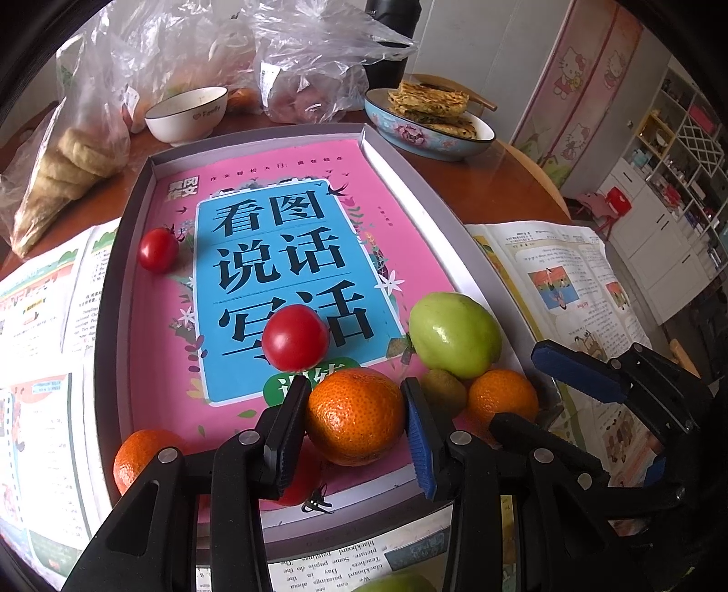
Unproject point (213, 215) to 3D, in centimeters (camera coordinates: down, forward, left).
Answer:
(-7.4, 18.6, 11.1)

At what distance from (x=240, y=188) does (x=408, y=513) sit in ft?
0.819

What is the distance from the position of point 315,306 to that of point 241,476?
11.0cm

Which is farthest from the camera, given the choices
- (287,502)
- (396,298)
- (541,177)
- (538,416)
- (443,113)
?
(541,177)

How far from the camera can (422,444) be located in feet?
0.256

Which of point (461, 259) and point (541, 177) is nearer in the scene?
point (461, 259)

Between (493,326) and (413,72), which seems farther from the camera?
(413,72)

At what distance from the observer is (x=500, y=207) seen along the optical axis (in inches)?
10.92

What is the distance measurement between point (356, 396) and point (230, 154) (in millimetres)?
254

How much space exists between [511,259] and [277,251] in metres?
0.201

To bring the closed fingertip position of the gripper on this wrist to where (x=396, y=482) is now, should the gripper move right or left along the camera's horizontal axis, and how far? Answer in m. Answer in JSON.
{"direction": "right", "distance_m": 0.019}

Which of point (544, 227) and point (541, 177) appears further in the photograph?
point (541, 177)

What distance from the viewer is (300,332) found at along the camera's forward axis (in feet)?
0.399

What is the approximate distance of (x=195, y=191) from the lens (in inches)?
7.81

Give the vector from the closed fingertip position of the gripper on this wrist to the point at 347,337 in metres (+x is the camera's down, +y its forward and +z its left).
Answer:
(-0.021, 0.022, 0.006)

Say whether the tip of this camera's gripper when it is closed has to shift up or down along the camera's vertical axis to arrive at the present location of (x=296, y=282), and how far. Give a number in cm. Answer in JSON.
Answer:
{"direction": "up", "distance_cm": 5.3}

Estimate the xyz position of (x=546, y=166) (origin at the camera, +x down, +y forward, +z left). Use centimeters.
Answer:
(-99.6, 142.3, -129.6)

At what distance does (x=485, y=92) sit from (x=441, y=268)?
135.7 centimetres

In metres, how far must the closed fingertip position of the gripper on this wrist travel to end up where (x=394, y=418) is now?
0.038

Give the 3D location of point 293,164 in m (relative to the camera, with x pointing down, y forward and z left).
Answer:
(-0.138, 0.232, 0.061)

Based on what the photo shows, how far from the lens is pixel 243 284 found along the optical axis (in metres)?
0.159

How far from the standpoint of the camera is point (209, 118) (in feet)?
0.781

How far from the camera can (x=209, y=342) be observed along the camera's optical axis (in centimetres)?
13.8

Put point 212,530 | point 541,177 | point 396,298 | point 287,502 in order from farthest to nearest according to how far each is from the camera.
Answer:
point 541,177, point 396,298, point 287,502, point 212,530

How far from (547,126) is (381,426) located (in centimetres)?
190.7

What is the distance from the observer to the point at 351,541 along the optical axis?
7.8cm

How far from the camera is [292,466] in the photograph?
0.079 m
